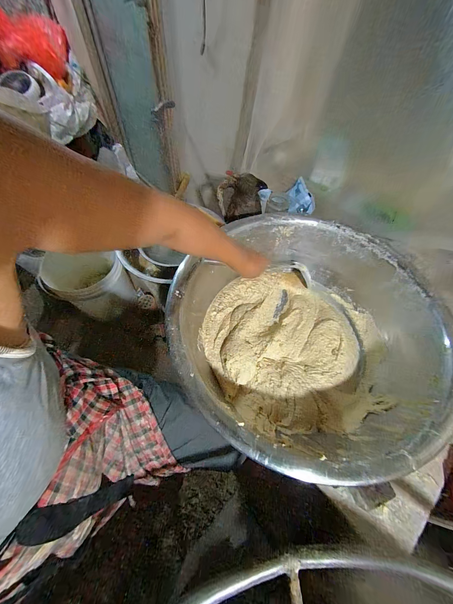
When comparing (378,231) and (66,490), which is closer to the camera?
(66,490)

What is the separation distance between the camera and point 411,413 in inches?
16.89

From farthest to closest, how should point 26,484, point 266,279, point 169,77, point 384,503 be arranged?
point 169,77 > point 266,279 > point 384,503 > point 26,484

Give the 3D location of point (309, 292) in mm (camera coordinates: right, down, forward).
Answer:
(260, -26, 712)

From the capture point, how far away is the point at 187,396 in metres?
0.498

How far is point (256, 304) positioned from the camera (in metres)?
0.665

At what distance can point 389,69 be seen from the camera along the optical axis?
500 millimetres

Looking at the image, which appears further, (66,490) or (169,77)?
(169,77)

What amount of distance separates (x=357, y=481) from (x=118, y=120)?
2108mm

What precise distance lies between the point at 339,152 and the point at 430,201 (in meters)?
0.288

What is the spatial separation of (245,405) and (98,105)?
6.873 ft

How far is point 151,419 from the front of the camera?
1.453 ft

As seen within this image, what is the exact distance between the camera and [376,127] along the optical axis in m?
0.591

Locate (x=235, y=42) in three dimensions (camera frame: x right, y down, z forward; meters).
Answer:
(0.028, -0.718, 0.651)

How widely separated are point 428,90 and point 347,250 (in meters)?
0.353

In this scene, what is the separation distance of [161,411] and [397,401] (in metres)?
0.497

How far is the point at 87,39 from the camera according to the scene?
1.335m

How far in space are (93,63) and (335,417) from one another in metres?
2.163

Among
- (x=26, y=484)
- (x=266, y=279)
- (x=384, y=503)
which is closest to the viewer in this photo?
(x=26, y=484)

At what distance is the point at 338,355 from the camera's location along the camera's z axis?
23.16 inches

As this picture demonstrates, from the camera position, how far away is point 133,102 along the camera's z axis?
1389 millimetres

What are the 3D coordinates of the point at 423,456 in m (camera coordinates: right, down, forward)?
(0.314, 0.247, 0.359)

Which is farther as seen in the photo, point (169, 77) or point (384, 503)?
point (169, 77)
